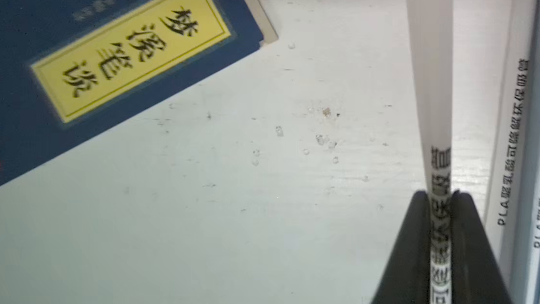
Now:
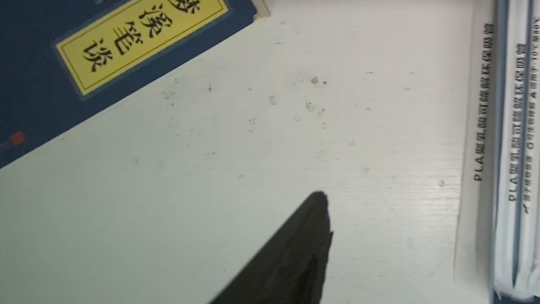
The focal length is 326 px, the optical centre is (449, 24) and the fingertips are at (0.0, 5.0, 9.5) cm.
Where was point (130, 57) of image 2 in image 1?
[118, 83]
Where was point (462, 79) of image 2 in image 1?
[491, 115]
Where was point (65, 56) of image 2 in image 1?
[42, 79]
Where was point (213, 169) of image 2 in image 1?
[212, 202]
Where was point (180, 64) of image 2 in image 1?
[176, 92]
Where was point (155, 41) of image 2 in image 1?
[147, 66]
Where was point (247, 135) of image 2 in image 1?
[250, 167]
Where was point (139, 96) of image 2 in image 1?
[130, 123]
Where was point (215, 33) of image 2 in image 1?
[216, 59]
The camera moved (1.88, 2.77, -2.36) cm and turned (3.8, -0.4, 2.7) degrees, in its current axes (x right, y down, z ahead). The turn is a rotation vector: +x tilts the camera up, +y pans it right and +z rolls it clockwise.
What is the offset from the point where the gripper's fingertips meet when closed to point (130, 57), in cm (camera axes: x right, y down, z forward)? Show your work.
Match in image 1: (118, 83)
Lens distortion: small
With the camera's turn undone = (118, 83) rotated by (-3.8, 0.4, -2.7) degrees = (121, 121)
Disparity in y = 121 − 57 = 64 px
Pixels from centre = 121 − 24 = 97 px
Depth = (focal length × move down − pixels from centre × move ahead) ÷ disparity = (326 × 2.77 − 97 × (-2.36)) ÷ 64 = (903.02 − (-228.92)) ÷ 64 = 1131.94 ÷ 64 = 17.7 cm
Right of the camera = (x − centre x) × depth ÷ focal length = (130 − 449) × 17.7 ÷ 326 = -17.3 cm
Down from the camera = (y − centre y) × depth ÷ focal length = (57 − 24) × 17.7 ÷ 326 = 1.8 cm
From the fingertips = (right, down, depth) − fingertips = (-17.3, 1.8, 17.7) − (0.0, 5.0, 9.5) = (-17.3, -3.2, 8.2) cm
Between the fingers? no
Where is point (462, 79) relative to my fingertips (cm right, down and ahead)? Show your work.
Match in image 1: (491, 115)
Lens distortion: small
With the camera's turn undone = (491, 115) rotated by (-3.8, 0.4, -2.7) degrees = (499, 137)
Disparity in y = 137 − 79 = 58 px
Pixels from centre = 137 − 24 = 113 px
Depth = (focal length × move down − pixels from centre × move ahead) ÷ disparity = (326 × 2.77 − 113 × (-2.36)) ÷ 58 = (903.02 − (-266.68)) ÷ 58 = 1169.7 ÷ 58 = 20.2 cm
Right of the camera ≈ 0.8 cm
Down from the camera ≈ 3.2 cm
From the fingertips = (right, down, depth) − fingertips = (0.8, 3.2, 20.2) − (0.0, 5.0, 9.5) = (0.8, -1.8, 10.7) cm
Between the fingers? no
